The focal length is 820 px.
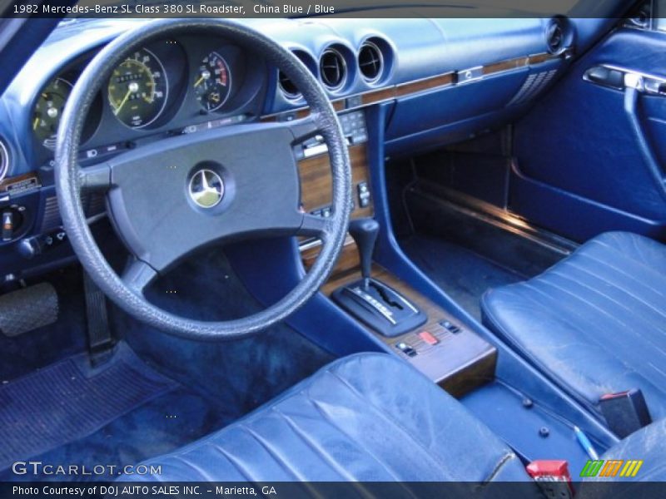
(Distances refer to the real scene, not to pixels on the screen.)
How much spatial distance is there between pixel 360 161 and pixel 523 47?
0.69m

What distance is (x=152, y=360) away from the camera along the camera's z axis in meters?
2.37

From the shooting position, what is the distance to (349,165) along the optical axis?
1.70m

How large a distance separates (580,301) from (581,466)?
41 cm

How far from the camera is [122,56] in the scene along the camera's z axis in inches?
54.5

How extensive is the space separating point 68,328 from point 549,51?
1732mm

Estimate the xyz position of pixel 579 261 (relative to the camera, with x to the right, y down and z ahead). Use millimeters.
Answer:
(643, 32, 2141)

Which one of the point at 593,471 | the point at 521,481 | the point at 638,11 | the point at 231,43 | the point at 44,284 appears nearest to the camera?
the point at 593,471

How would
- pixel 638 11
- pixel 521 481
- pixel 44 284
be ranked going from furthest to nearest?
pixel 638 11, pixel 44 284, pixel 521 481

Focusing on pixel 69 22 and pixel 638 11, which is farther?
pixel 638 11

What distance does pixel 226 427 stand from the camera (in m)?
1.57

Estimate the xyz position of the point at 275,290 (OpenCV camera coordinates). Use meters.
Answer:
(-0.15, 0.10, 2.09)

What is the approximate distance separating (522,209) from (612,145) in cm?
46

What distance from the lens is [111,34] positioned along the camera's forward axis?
60.7 inches

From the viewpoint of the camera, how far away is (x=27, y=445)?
2143 mm

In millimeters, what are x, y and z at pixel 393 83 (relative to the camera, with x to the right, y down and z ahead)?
(167, -461, 2271)

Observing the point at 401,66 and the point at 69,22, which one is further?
the point at 401,66

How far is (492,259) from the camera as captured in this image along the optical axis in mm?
3072

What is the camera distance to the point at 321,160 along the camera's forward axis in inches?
86.8

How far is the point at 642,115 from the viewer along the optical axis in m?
2.56

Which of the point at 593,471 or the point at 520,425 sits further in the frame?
the point at 520,425

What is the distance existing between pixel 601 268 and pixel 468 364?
0.45 metres

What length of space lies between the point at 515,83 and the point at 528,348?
1112 millimetres
